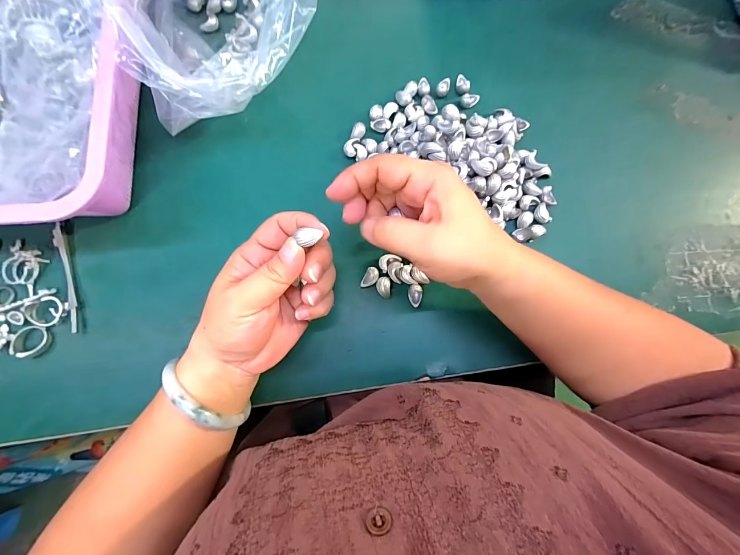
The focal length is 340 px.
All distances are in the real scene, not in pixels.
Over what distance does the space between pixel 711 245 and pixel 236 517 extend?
45.0cm

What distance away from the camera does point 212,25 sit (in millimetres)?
344

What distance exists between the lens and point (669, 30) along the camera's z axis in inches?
14.14

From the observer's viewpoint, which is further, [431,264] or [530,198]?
[530,198]

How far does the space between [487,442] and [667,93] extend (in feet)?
1.331

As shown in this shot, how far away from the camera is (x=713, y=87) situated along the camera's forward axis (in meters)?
0.349

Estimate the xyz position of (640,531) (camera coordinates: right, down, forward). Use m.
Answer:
(0.111, 0.104, 0.138)

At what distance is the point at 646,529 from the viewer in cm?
13.9

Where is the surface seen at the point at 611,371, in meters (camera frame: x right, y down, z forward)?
(0.167, 0.065, 0.233)

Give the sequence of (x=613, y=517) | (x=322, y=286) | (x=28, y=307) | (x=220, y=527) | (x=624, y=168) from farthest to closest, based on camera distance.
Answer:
(x=624, y=168) > (x=28, y=307) > (x=322, y=286) > (x=220, y=527) > (x=613, y=517)

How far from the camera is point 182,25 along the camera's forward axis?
0.339 metres

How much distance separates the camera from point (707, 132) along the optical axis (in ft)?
1.110

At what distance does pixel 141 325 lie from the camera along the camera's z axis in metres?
0.305

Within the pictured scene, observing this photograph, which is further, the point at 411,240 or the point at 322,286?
the point at 322,286

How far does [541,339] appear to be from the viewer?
248 mm

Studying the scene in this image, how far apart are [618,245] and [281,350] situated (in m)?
0.324

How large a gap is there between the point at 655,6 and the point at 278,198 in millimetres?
456

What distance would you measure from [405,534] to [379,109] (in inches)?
13.11

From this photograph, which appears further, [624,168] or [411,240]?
[624,168]

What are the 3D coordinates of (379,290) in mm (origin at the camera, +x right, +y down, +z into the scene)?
(8, 12, 302)

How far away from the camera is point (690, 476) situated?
0.167 meters

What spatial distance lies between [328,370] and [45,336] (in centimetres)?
24.5

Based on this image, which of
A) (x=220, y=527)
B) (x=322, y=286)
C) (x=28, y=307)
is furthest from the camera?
(x=28, y=307)
